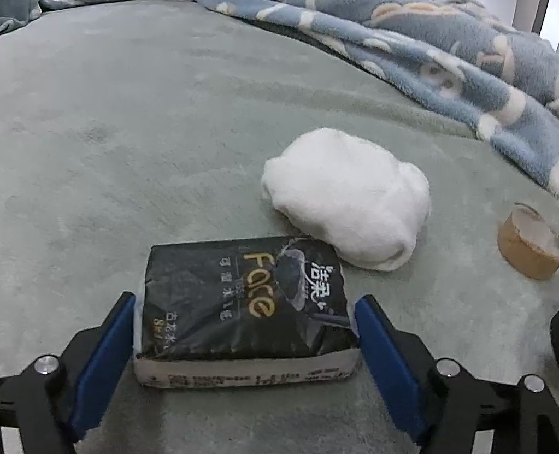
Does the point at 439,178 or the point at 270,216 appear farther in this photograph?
the point at 439,178

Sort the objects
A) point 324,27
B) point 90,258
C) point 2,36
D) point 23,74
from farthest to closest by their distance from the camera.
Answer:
point 2,36, point 324,27, point 23,74, point 90,258

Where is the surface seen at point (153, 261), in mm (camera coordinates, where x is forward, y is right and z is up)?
(119, -47, -13)

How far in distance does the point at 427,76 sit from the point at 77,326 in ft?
1.17

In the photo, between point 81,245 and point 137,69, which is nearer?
point 81,245

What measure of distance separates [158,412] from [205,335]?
3.3cm

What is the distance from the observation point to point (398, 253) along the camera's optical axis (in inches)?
5.32

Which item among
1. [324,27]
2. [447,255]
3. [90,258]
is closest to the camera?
[90,258]

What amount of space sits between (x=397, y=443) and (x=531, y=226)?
5.98 inches

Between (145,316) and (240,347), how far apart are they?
33 millimetres

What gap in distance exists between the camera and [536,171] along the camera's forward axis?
0.731 ft

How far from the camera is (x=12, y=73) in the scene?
272mm

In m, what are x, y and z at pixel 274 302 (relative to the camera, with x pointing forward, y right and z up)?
(0.108, -0.002, -0.025)

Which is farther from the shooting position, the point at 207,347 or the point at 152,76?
the point at 152,76

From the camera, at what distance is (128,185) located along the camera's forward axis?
0.17 meters

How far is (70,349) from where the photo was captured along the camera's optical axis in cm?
7.5

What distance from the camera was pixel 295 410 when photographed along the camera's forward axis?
101mm

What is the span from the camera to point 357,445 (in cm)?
9.3

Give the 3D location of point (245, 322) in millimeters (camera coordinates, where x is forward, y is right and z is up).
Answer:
(101, -10, -30)

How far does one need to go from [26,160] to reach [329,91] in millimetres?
240

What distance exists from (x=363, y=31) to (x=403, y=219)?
30.3 cm

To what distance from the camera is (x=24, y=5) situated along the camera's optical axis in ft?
1.59

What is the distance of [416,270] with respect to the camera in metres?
0.15
